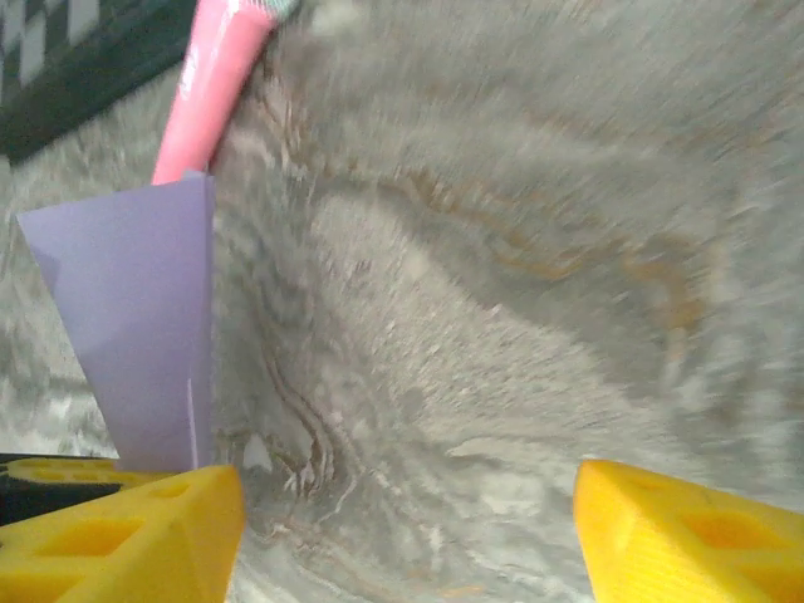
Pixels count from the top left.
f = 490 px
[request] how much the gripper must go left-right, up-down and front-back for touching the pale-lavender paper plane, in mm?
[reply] 108 mm to the left, 7 mm up and 107 mm forward.
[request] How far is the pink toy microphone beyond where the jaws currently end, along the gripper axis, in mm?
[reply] Approximately 200 mm.
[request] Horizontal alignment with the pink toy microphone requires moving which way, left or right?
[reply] Looks like left.
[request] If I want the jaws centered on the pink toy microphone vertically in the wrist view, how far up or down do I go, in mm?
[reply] Approximately 90 mm up.
